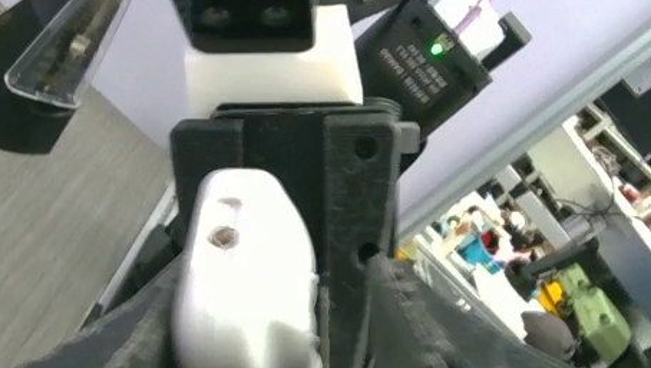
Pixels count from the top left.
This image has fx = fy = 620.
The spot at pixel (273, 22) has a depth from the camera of 7.4 inches.
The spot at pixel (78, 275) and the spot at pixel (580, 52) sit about 26.0 inches from each other.
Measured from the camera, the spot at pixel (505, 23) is 19.8 inches away.
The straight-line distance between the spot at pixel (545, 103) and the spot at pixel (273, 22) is 28.5 inches.
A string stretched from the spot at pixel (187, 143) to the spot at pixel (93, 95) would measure 26.2 inches.
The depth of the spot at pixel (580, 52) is 31.9 inches.
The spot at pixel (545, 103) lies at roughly 33.0 inches from the camera.
